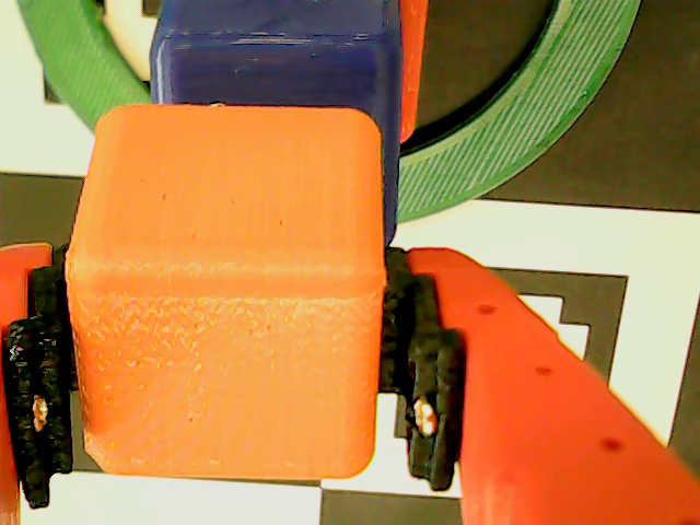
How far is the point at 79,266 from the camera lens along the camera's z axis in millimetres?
101

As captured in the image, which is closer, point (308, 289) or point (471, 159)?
point (308, 289)

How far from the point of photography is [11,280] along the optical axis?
0.12 meters

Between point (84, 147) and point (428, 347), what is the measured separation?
0.15 meters

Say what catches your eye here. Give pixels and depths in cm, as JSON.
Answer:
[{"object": "blue cube", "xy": [272, 56], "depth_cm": 13.5}, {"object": "orange cube", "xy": [223, 290], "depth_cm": 10.3}]

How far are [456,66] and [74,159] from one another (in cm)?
11.9

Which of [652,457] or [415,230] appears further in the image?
[415,230]

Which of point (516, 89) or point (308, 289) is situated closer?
point (308, 289)

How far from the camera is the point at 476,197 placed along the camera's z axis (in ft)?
0.71

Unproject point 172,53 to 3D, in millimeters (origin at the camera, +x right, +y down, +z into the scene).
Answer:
(-39, -39, 135)

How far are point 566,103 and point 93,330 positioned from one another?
15.1 cm

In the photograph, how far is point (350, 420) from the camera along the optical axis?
113 mm

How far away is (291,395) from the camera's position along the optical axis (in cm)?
11.0

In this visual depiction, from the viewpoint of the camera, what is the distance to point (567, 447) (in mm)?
82

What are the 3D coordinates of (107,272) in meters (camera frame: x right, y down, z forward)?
(-0.038, 0.002, 0.101)

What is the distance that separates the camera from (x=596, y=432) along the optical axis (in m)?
0.09

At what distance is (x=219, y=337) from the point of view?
4.18 inches

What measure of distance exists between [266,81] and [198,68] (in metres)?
0.01
